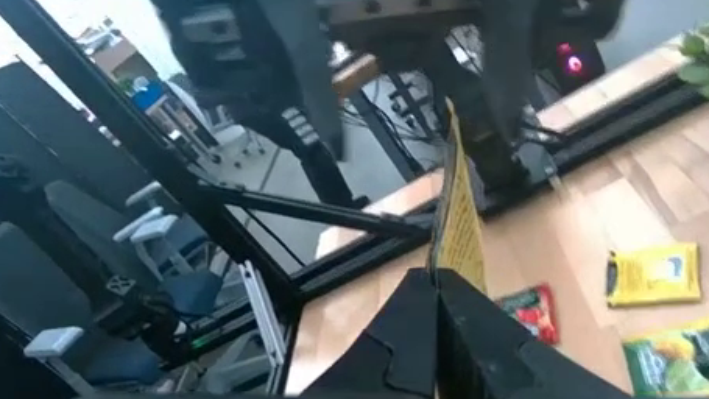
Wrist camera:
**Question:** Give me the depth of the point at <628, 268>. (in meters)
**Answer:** 0.451 m

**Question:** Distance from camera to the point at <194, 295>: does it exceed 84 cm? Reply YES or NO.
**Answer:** YES

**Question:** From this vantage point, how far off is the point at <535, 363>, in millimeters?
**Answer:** 68 mm

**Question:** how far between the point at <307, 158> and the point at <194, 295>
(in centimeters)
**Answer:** 78.6 cm

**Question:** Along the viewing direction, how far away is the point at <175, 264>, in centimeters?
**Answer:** 236.6 cm

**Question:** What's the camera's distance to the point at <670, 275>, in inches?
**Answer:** 16.4 in

